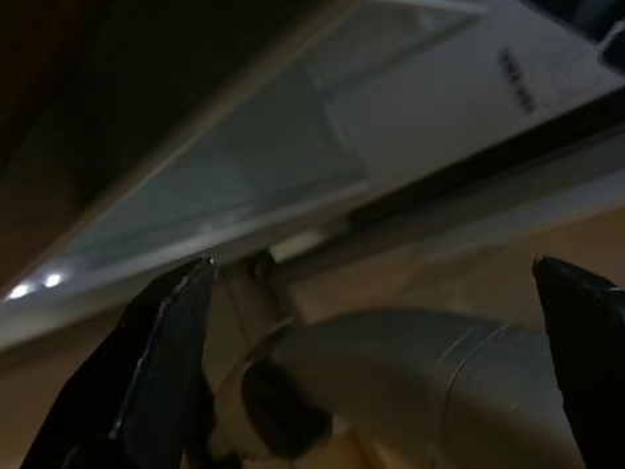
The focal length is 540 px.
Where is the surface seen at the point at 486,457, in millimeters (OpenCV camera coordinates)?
(86, 110, 264)

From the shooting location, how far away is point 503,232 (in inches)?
20.68

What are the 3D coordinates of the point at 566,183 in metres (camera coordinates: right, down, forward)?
(0.229, -0.046, 0.474)

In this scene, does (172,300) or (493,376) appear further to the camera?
(493,376)

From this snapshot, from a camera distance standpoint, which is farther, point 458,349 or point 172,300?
point 458,349

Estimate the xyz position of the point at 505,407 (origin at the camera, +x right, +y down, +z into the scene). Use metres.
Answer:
(0.091, 0.082, 0.252)

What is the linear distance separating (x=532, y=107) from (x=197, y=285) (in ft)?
1.554

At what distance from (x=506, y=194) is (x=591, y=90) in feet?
0.391

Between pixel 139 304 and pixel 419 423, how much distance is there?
0.250 m

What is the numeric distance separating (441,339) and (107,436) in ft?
0.874

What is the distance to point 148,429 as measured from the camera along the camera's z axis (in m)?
0.076

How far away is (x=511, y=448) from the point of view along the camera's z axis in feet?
0.816

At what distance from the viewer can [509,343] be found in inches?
11.03

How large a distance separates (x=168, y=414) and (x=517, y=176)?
0.488m

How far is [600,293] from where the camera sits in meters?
0.085

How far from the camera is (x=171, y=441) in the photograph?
8.4cm

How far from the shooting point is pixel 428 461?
1.003 ft

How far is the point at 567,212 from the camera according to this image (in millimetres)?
480

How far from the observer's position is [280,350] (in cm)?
43.5

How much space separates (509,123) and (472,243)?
12.6 cm

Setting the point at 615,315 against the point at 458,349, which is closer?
the point at 615,315

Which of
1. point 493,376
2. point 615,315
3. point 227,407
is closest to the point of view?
point 615,315

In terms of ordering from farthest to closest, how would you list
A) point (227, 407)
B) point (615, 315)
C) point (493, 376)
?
1. point (227, 407)
2. point (493, 376)
3. point (615, 315)
